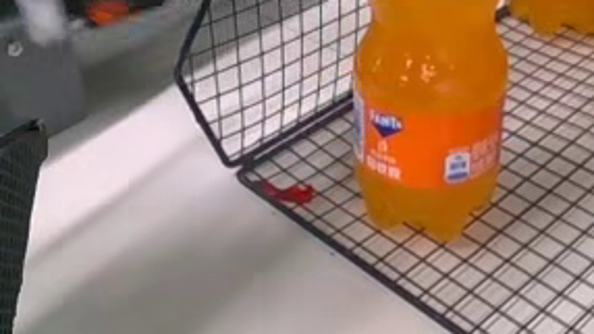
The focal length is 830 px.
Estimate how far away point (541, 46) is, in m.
0.472
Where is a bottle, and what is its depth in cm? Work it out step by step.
Location: (430, 63)
Edge pixels: (362, 39), (501, 42)
Span in the image = sqrt((501 - 362)^2 + (42 - 39)^2) = 139 px
Real span: about 5.3 cm
Depth = focal length * real span / span in the image = 830 * 5.3 / 139 = 31.6 cm
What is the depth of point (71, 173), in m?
0.416
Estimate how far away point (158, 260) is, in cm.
35.8
